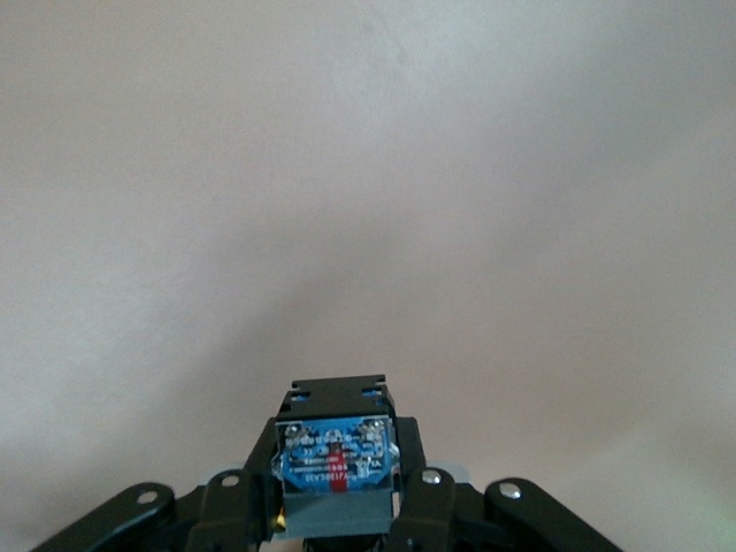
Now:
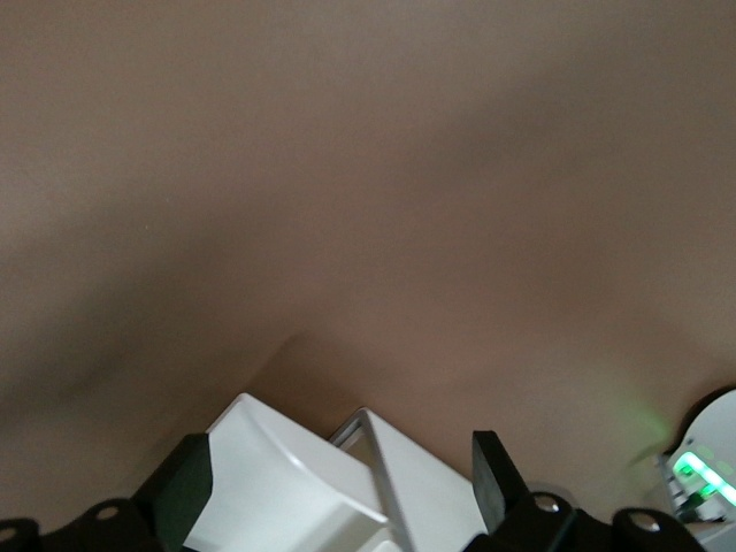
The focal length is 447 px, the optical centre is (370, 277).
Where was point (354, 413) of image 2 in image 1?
out of view
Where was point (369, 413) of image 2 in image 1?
out of view
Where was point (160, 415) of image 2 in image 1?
out of view
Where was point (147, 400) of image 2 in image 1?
out of view
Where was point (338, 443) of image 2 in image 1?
out of view
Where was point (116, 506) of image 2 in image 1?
on the gripper
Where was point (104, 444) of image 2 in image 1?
out of view
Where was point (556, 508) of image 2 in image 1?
on the gripper
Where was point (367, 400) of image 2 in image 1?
out of view
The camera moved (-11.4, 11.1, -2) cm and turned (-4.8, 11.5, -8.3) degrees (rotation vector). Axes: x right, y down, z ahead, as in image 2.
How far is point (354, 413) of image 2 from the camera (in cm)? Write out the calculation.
Same point in image 1: out of view, so can't triangulate
Depth by eye ≈ 47.2 cm
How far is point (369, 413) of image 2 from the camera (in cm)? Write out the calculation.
Same point in image 1: out of view, so can't triangulate
Depth by eye ≈ 46.3 cm
